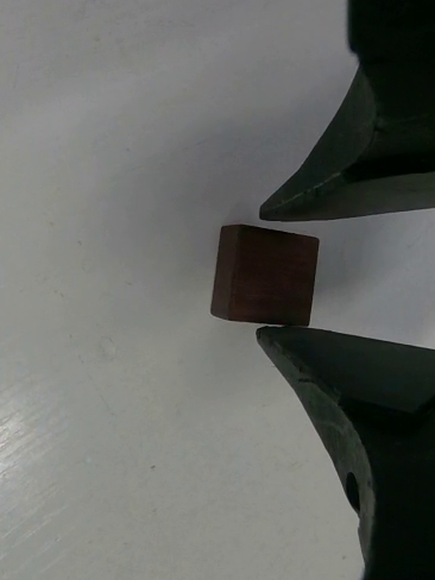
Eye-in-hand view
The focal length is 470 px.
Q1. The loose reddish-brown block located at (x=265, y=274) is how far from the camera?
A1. 0.143 meters

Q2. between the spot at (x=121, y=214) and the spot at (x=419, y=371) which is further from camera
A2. The spot at (x=121, y=214)

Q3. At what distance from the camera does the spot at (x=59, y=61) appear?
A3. 0.126 meters

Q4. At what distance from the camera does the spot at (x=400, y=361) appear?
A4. 0.104 meters

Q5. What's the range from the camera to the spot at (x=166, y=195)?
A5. 0.143 meters

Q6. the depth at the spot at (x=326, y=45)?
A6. 0.163 meters

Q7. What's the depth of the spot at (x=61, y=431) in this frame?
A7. 0.135 meters

